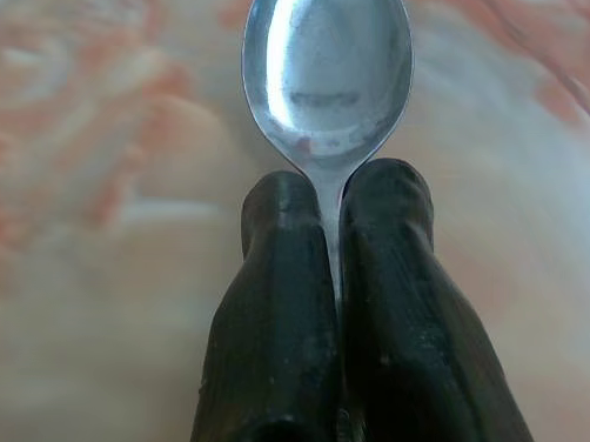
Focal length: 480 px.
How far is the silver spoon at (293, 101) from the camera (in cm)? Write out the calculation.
Real size ~ 3.9 cm
Endpoints: (243, 83), (388, 135)
Apparent size = sqrt((388 - 243)**2 + (135 - 83)**2) = 154 px
Distance from the camera = focal length * real size / apparent size = 480 * 3.9 / 154 = 12.2 cm
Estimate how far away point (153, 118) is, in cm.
16.6
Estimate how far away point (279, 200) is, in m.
0.088
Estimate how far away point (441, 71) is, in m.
0.159
